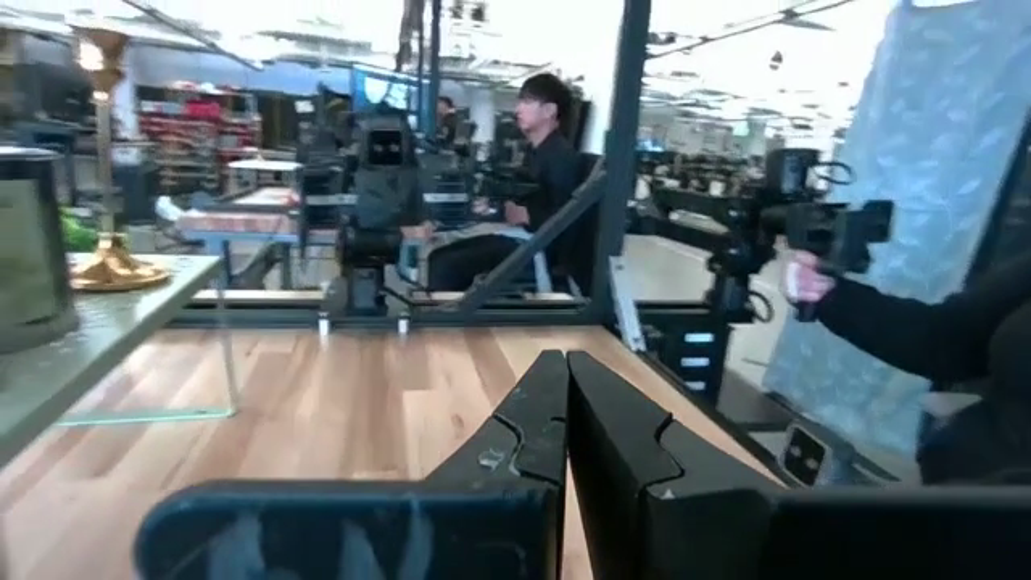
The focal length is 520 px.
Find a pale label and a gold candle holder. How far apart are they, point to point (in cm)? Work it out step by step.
Pale label: pixel (29, 303), depth ≈ 25.7 cm
Gold candle holder: pixel (113, 273), depth ≈ 36.9 cm
Offset across the image ≈ 5.1 cm
Depth offset = 36.9 - 25.7 = 11.2 cm
Straight-line distance = √(offset across the image² + depth offset²) = √(5.1² + 11.2²) = 12.3 cm
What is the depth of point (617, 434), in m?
0.070
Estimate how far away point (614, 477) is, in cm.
6.9
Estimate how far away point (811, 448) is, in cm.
42.3
